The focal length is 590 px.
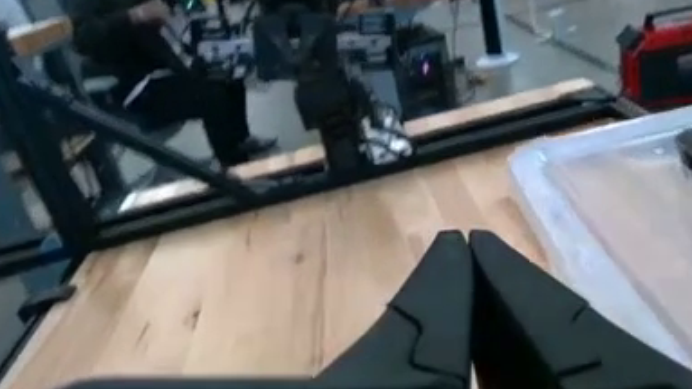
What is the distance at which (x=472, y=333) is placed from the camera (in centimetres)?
7.8

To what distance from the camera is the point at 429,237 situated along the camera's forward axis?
0.61m

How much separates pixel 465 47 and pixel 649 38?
5.324 ft

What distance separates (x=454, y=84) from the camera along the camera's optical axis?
308.4cm

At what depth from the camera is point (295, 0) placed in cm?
53.8

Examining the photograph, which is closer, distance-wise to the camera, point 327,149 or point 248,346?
point 248,346

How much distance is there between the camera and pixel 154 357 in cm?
56.2

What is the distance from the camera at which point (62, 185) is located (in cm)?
77.7

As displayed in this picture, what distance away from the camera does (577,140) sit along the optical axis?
384mm

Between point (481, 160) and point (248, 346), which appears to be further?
point (481, 160)

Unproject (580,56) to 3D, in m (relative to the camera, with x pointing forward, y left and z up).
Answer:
(3.252, -1.371, 0.801)

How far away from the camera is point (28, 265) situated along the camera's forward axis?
811 millimetres

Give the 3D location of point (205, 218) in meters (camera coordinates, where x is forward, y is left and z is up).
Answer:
(0.799, 0.182, -0.030)

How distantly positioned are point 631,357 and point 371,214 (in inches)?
24.85

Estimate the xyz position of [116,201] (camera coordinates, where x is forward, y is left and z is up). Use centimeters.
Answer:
(91.7, 33.8, -0.9)

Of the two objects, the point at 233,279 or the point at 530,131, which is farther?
the point at 530,131

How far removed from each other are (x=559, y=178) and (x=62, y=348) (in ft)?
1.69

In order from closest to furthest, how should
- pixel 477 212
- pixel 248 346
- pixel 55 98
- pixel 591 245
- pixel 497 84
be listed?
pixel 591 245 → pixel 248 346 → pixel 477 212 → pixel 55 98 → pixel 497 84

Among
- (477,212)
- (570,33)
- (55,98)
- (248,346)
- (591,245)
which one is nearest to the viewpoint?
(591,245)

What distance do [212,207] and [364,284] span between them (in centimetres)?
31.1

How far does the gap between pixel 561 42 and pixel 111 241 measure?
341.7 cm

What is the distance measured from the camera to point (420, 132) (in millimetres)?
852

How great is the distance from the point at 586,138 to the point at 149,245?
0.58m
